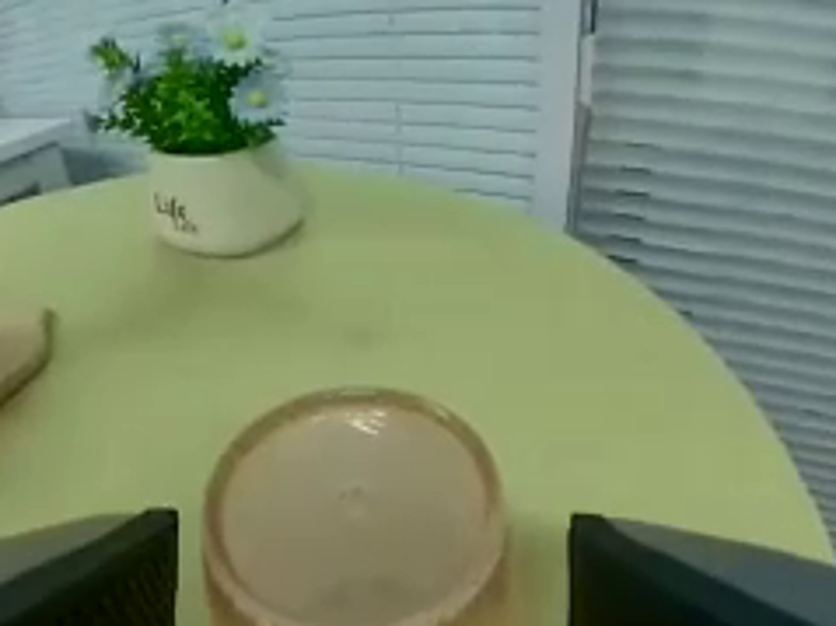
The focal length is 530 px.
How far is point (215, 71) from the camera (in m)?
0.326
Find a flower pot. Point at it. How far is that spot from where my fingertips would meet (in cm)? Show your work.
Where the fingertips would meet: at (341, 510), depth ~ 10.7 cm
Flower pot: at (232, 201), depth ~ 37.1 cm
Forward = object depth - fingertip depth = 37.1 - 10.7 = 26.4 cm
Right of the fingertips ~ -9.5 cm
Down from the fingertips ~ -9.7 cm
Total distance = sqrt(forward**2 + right**2 + down**2) = sqrt(26.4**2 + (-9.5)**2 + (-9.7)**2) = 29.7 cm
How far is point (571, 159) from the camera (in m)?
0.439
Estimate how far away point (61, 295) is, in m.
0.352
